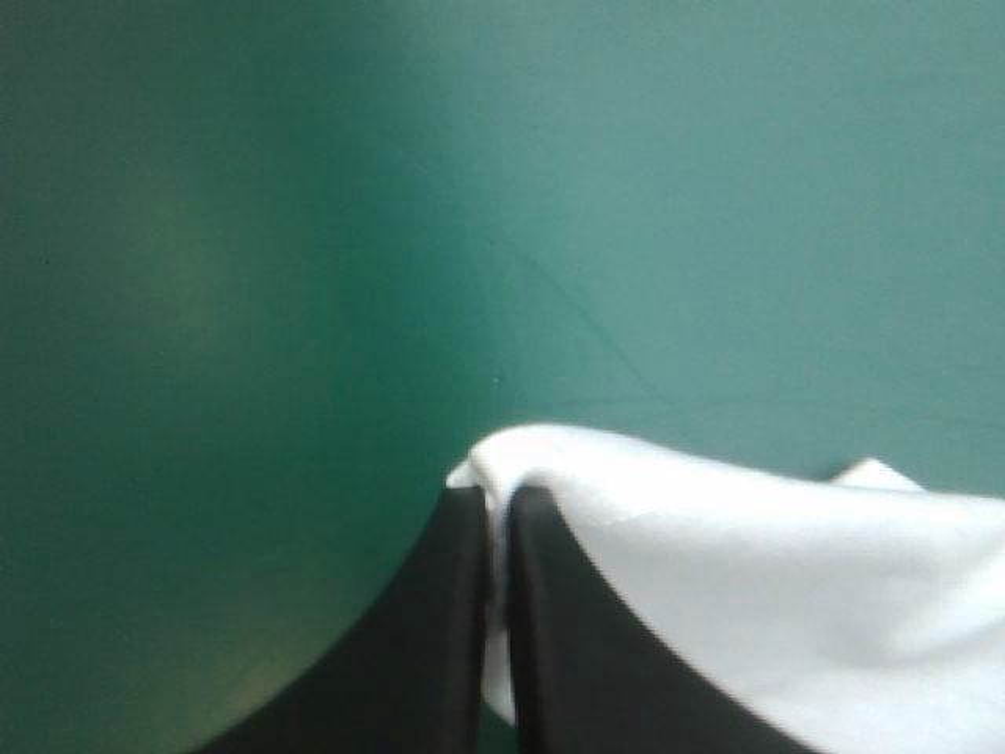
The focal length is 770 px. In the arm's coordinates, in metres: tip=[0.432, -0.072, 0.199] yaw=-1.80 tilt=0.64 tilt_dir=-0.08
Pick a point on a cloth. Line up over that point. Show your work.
Cloth: pixel (839, 603)
Where the gripper would land: (547, 544)
Offset right in the image ≈ 0.079 m
Offset up in the image ≈ -0.017 m
Image right, in the arm's axes = (cos(yaw), sin(yaw)) = (cos(-1.80), sin(-1.80)) = (-0.227, -0.974)
Image up, in the arm's axes = (-sin(yaw), cos(yaw)) = (0.974, -0.227)
Move = offset right × image right + offset up × image up = 0.079 × (-0.227, -0.974) + (-0.017) × (0.974, -0.227) = (-0.034, -0.073) m
New position = tip + move = (0.432, -0.072) + (-0.034, -0.073) = (0.398, -0.145) m
Distance to move = √((-0.034)² + (-0.073)²) = 0.081 m
Lined up already (within 0.02 m)? 0.081 ≥ 0.02, so no
